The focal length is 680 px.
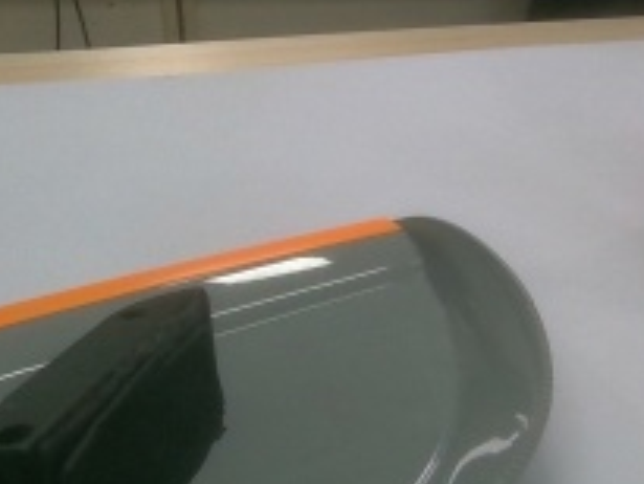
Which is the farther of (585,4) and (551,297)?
(585,4)

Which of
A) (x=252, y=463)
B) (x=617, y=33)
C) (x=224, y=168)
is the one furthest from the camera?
(x=617, y=33)

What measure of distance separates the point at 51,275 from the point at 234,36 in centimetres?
135.8

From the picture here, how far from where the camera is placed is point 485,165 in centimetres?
33.2

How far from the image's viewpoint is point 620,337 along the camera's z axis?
233 millimetres

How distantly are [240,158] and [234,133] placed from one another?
0.078ft

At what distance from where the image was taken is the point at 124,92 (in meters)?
0.374

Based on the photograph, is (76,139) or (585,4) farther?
(585,4)

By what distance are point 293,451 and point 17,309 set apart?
10.2 centimetres

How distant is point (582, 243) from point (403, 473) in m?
0.146

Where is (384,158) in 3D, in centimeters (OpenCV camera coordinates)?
(3.1, -4.0, 33.2)

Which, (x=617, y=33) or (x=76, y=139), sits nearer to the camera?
(x=76, y=139)

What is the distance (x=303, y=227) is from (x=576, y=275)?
112 millimetres

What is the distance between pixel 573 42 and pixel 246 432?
1.583 feet

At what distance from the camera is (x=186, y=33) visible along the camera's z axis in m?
1.498

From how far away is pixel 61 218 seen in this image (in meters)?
0.282

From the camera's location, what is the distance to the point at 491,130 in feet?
1.195

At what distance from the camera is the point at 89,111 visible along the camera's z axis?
13.95 inches

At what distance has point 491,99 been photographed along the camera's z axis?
397mm

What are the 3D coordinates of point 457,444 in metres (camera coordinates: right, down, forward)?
(0.039, 0.059, 0.193)

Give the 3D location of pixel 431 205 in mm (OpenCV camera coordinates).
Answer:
(49, -16, 298)

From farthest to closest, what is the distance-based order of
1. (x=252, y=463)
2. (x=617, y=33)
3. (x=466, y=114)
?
(x=617, y=33) → (x=466, y=114) → (x=252, y=463)

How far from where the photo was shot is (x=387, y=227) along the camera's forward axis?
0.274 metres
